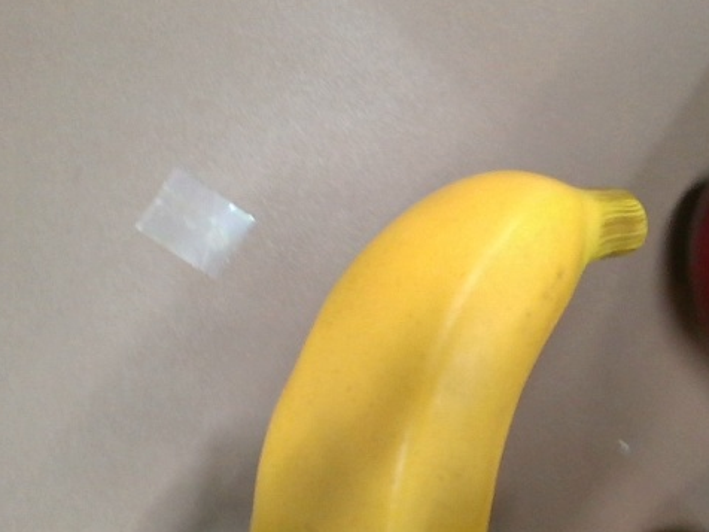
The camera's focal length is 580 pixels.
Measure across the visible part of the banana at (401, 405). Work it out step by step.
Physical span ≈ 4.1 cm
Edges: (298, 358), (500, 451)
Span in the image = sqrt((500 - 298)^2 + (451 - 358)^2) = 222 px
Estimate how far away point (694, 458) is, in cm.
21.0
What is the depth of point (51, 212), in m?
0.17
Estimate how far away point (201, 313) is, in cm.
18.3
